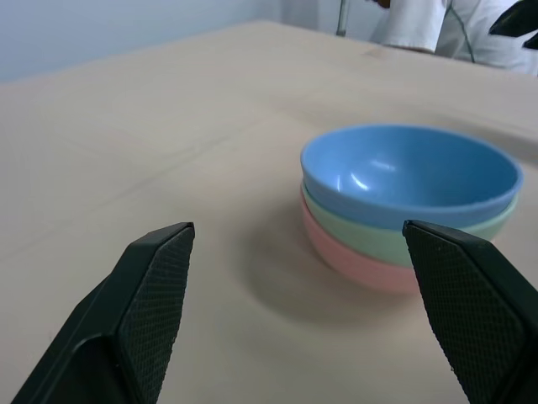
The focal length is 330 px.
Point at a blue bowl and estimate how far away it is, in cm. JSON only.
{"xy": [408, 173], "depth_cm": 27.5}
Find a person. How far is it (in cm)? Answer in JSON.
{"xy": [437, 29], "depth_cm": 85.8}
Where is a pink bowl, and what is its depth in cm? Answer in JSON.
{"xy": [361, 267], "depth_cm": 20.8}
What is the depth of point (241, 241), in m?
0.265
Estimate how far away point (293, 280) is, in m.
0.237
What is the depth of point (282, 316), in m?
0.216
